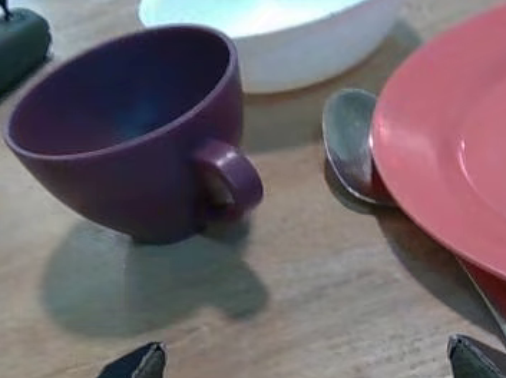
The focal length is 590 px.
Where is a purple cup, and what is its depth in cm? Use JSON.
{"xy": [111, 153], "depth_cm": 20.0}
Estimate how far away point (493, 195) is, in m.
0.222
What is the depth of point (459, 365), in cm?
10.4
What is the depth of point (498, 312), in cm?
19.0
